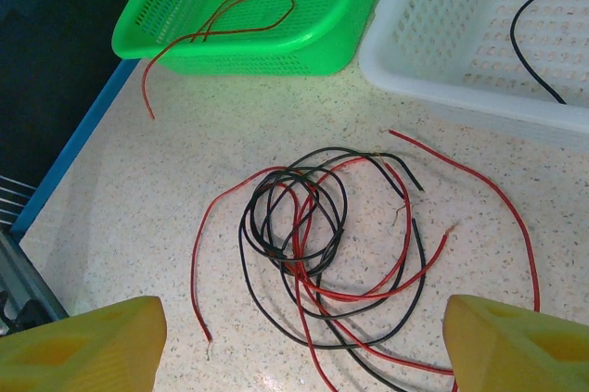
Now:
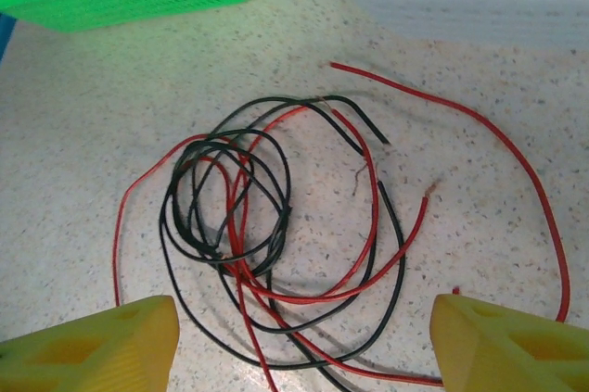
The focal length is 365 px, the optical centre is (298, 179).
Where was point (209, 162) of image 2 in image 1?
[283, 188]
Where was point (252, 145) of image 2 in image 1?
[320, 179]
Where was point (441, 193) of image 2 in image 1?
[458, 233]
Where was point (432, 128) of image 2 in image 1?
[456, 187]
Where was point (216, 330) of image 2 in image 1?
[271, 314]
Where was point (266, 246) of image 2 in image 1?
[320, 256]
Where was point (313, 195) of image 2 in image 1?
[361, 222]
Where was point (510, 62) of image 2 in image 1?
[518, 149]
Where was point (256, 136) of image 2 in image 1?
[324, 174]
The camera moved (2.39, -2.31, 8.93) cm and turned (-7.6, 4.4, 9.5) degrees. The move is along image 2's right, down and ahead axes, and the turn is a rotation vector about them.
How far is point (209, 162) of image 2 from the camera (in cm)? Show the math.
Match in image 1: (283, 188)
Lens distortion: small
With the camera's turn undone = (283, 188) rotated by (7.6, -4.4, -9.5) degrees = (252, 144)
Shift in x = 252 − 209 = 43 px
Pixels from centre = 252 − 298 = -46 px
Depth = (focal length × move right − pixels from centre × move ahead) / shift = (365 × 2.39 − (-46) × 8.93) / 43 = (872.35 − (-410.78)) / 43 = 1283.13 / 43 = 29.8 cm
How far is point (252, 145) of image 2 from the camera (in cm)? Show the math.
Match in image 1: (320, 179)
Lens distortion: small
With the camera's turn undone = (320, 179) rotated by (7.6, -4.4, -9.5) degrees = (288, 129)
Shift in x = 288 − 252 = 36 px
Pixels from centre = 288 − 298 = -10 px
Depth = (focal length × move right − pixels from centre × move ahead) / shift = (365 × 2.39 − (-10) × 8.93) / 36 = (872.35 − (-89.3)) / 36 = 961.65 / 36 = 26.7 cm
